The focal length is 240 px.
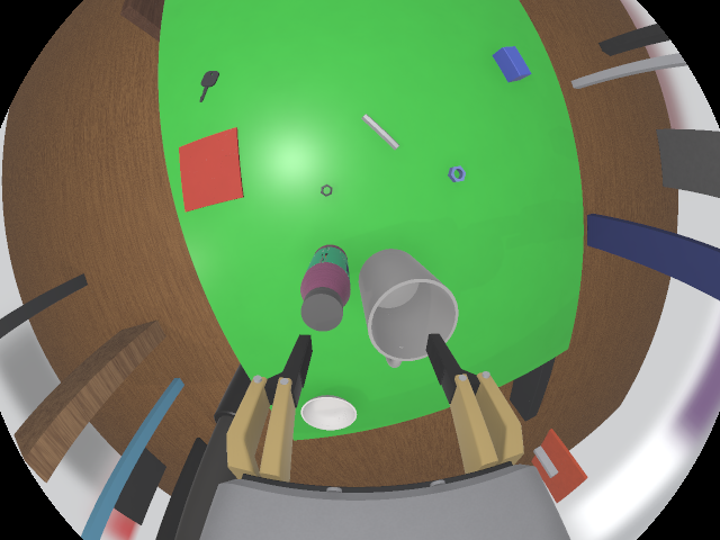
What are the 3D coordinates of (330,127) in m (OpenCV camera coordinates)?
(-0.035, -0.169, 0.250)

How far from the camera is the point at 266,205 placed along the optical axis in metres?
0.27

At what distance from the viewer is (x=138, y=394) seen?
1.12 m

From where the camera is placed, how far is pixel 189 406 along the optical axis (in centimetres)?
114.6

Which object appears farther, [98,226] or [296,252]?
[98,226]

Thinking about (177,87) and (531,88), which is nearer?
(177,87)

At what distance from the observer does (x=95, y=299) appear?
0.88 metres

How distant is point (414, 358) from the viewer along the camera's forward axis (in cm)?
21.3

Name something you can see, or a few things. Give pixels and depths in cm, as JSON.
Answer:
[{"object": "mug", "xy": [404, 306], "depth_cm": 31.2}, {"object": "bowl", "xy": [329, 412], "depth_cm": 37.3}, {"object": "key", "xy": [208, 81], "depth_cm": 20.7}, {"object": "bottle", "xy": [325, 278], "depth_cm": 18.6}, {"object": "tile", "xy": [210, 170], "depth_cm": 24.7}, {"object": "nut", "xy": [460, 173], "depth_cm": 27.2}]

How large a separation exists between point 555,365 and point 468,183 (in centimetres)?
185.2

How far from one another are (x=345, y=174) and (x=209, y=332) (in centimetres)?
109.9

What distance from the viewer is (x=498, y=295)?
0.33 meters

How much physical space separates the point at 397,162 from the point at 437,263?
140mm

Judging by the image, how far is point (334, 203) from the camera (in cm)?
27.7

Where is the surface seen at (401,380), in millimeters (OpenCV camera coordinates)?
(68, 183, 365)

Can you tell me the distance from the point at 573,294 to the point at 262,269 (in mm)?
565

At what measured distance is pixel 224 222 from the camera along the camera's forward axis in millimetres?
272
